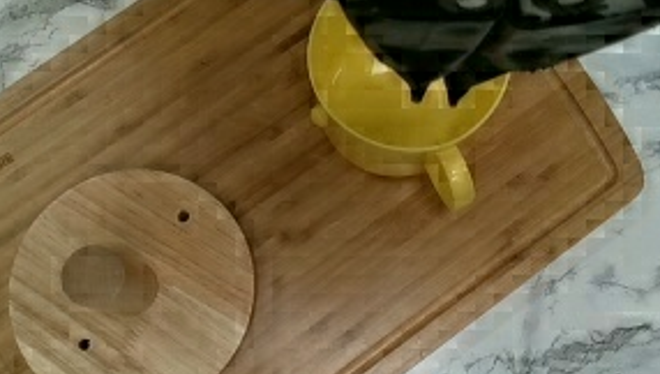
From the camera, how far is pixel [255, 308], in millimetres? 430 millimetres
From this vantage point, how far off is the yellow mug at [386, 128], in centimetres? 45 centimetres
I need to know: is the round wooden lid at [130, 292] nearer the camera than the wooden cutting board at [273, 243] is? yes
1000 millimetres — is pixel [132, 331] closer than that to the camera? yes
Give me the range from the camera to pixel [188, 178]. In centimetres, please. 45 centimetres
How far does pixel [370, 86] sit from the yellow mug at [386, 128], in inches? 1 inch
